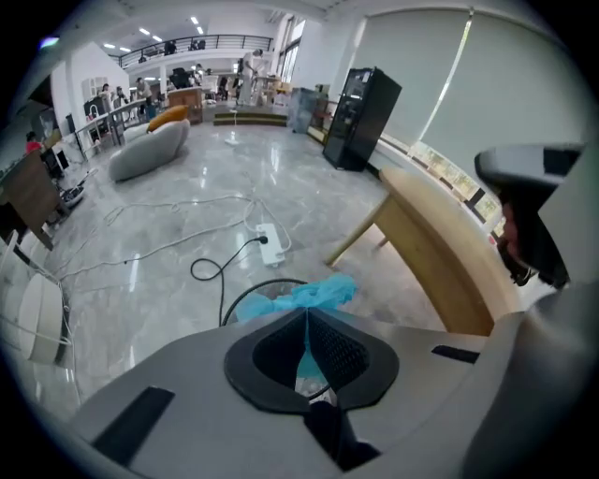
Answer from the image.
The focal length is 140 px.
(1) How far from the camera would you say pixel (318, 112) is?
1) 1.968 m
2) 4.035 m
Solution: 1
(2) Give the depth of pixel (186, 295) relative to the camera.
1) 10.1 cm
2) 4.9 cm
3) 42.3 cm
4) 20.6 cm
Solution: 3
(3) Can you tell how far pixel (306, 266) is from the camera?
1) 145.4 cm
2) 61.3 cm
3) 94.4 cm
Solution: 2
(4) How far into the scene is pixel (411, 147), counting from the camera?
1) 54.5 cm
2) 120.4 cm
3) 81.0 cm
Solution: 2
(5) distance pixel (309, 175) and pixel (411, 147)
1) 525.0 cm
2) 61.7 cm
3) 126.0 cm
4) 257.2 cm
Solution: 3
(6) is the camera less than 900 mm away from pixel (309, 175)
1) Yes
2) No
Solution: 2
